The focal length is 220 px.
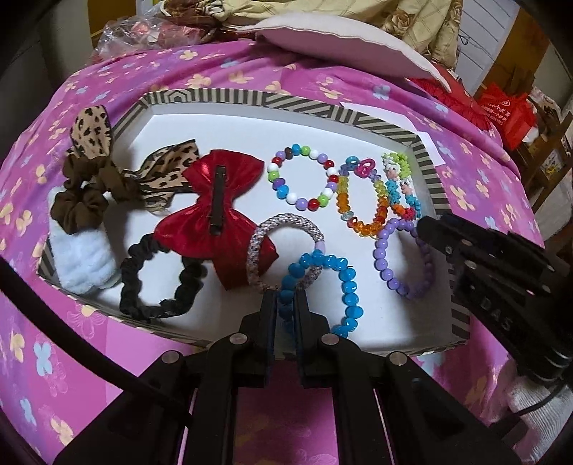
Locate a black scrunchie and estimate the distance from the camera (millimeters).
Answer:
[157, 282], 133 millimeters

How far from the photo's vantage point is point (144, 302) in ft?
0.410

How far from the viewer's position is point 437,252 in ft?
0.546

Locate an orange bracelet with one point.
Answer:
(362, 214)

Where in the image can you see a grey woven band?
(286, 222)

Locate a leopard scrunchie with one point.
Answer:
(89, 171)

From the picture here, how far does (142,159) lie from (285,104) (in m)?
0.159

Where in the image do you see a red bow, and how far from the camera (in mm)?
[214, 207], 139 mm

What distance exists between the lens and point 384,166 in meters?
0.218

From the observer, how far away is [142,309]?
0.111 meters

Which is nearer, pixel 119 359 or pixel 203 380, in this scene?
pixel 203 380

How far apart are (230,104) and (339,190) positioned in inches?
5.95

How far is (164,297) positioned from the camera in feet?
0.426

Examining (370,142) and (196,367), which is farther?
(370,142)

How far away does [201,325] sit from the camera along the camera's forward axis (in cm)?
12.7

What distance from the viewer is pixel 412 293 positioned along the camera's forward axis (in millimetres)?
155

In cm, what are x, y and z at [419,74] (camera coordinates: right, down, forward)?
(27.3, -34.1, 29.4)

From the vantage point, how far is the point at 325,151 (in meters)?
0.210

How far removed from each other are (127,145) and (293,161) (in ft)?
0.600

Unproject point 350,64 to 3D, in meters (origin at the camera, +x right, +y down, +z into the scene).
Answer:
(0.126, -0.352, 0.323)

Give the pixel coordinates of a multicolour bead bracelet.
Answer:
(304, 178)

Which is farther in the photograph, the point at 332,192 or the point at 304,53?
the point at 304,53

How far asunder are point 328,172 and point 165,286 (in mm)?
166
